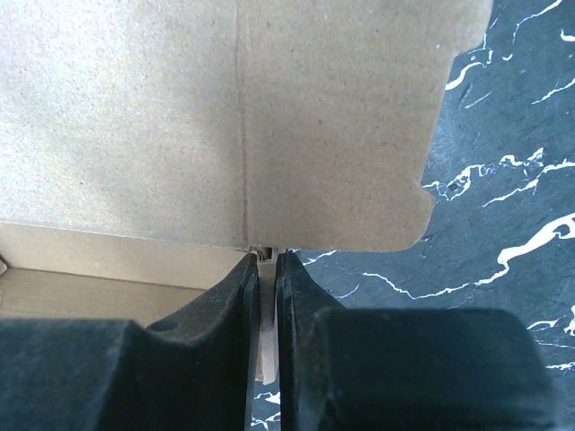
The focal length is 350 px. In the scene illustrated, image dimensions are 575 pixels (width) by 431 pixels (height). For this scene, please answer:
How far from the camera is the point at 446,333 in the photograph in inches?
1.37

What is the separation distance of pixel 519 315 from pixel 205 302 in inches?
7.16

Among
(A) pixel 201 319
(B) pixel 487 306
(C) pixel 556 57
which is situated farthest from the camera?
(B) pixel 487 306

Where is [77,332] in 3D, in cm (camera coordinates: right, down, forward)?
(-2.0, 1.1, 3.3)

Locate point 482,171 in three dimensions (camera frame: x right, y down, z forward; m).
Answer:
(0.090, -0.022, 0.162)

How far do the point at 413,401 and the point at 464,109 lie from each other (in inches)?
5.97

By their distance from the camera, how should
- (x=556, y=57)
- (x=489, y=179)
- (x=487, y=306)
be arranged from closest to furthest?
(x=556, y=57), (x=489, y=179), (x=487, y=306)

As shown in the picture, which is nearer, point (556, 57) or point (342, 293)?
point (556, 57)

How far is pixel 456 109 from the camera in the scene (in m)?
0.153

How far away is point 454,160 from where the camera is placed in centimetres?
16.2

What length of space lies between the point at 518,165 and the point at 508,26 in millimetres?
59

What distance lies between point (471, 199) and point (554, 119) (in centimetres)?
4.6

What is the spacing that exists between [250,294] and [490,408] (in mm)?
78

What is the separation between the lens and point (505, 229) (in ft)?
0.565

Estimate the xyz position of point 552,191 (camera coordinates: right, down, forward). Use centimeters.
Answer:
(12.3, -1.3, 16.2)

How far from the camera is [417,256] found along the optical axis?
18.5 centimetres

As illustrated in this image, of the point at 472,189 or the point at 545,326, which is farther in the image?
the point at 545,326

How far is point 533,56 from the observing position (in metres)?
0.141

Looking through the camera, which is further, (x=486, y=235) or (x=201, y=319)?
(x=486, y=235)

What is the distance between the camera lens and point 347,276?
19.5 centimetres

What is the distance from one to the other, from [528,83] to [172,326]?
164 millimetres

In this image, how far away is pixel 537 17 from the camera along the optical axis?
13.6 centimetres

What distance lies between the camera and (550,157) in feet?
0.512
